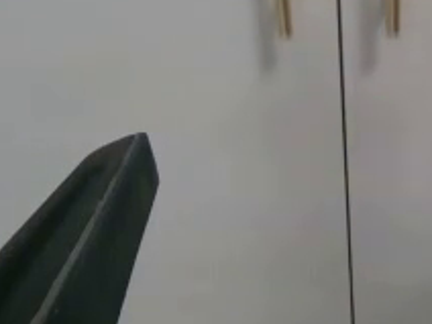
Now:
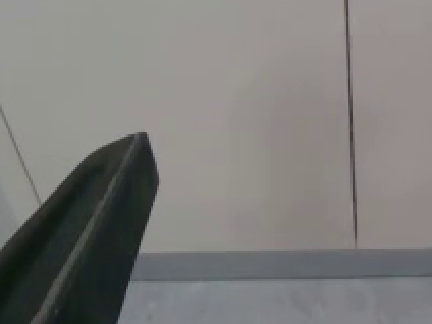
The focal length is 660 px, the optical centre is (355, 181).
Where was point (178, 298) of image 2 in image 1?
out of view
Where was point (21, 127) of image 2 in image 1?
out of view
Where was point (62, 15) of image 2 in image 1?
[12, 140]
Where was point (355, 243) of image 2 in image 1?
out of view
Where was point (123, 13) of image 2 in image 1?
[83, 138]
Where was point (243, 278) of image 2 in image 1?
out of view
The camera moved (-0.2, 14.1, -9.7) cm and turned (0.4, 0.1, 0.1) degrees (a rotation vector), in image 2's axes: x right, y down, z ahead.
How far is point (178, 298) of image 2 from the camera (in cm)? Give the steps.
Same point in image 1: out of view, so can't triangulate
Depth by eye ≈ 98.4 cm
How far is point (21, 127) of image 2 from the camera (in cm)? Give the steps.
Same point in image 1: out of view, so can't triangulate
Depth by eye ≈ 76.7 cm
